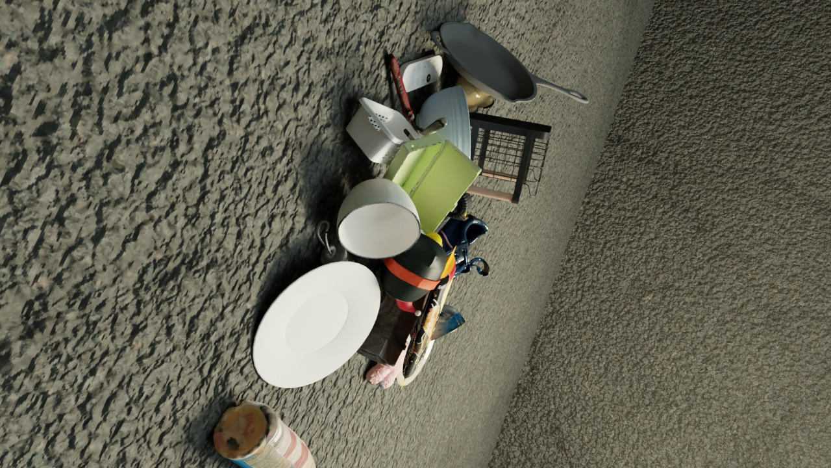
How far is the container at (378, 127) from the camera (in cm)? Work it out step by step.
Opposite edges: (359, 99), (399, 146)
Physical span ≈ 8.8 cm
Span in pixels = √((399 - 359)² + (146 - 99)²) = 62 px
Focal length ≈ 600 px
Distance = focal length × physical span / span in pixels = 600 × 8.8 / 62 = 85.2 cm
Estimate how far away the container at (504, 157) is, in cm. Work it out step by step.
Opposite edges: (510, 118), (510, 202)
Physical span ≈ 16.2 cm
Span in pixels = 202 - 118 = 84 px
Distance = focal length × physical span / span in pixels = 600 × 16.2 / 84 = 115.7 cm
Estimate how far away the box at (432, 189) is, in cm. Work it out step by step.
Opposite edges: (475, 163), (422, 229)
Physical span ≈ 12.5 cm
Span in pixels = √((475 - 422)² + (229 - 163)²) = 85 px
Distance = focal length × physical span / span in pixels = 600 × 12.5 / 85 = 88.2 cm
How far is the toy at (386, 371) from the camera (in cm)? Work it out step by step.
Opposite edges: (365, 379), (406, 353)
Physical span ≈ 9.5 cm
Span in pixels = √((406 - 365)² + (379 - 353)²) = 49 px
Distance = focal length × physical span / span in pixels = 600 × 9.5 / 49 = 116.3 cm
